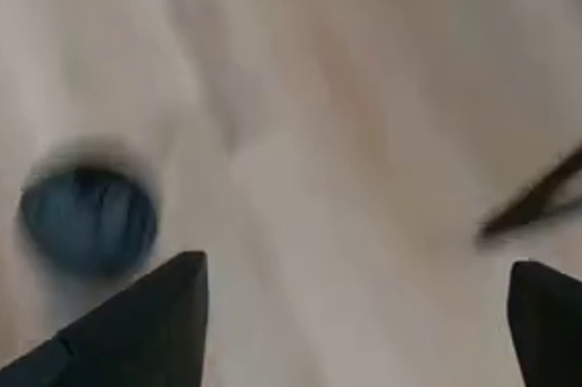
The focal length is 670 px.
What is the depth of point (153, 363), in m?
0.08
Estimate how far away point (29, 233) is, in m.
0.21
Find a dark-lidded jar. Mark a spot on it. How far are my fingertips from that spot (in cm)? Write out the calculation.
Where the fingertips would meet: pixel (365, 285), depth ≈ 10.9 cm
Dark-lidded jar: pixel (87, 217), depth ≈ 21.0 cm
Ahead = object depth − fingertip depth = 21.0 − 10.9 = 10.1 cm
Right of the fingertips ≈ -7.8 cm
Down from the fingertips ≈ -0.4 cm
Total distance = √(ahead² + right² + down²) = √(10.1² + (-7.8)² + (-0.4)²) = 12.8 cm
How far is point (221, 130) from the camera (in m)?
0.35
